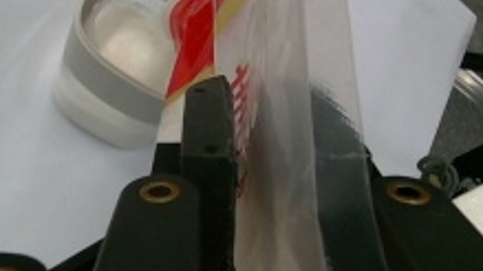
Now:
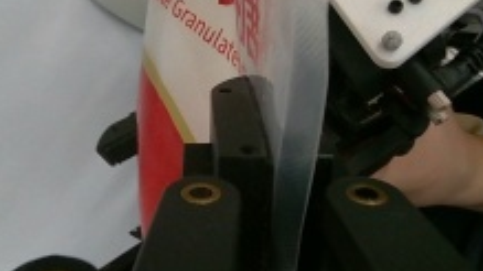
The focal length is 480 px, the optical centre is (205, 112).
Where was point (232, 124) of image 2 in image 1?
on the gripper
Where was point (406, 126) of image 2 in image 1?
out of view
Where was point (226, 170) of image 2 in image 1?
on the gripper
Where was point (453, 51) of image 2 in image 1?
out of view
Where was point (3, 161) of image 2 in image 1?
out of view
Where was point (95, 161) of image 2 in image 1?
out of view
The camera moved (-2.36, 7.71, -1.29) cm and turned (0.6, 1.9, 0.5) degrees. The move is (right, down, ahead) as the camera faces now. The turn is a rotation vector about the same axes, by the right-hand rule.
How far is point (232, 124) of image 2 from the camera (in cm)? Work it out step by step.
In image 1: it moves with the camera, so can't triangulate
Estimated depth ≈ 9.3 cm
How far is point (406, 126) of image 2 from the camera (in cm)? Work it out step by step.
In image 1: out of view, so can't triangulate
Estimated depth ≈ 18.2 cm
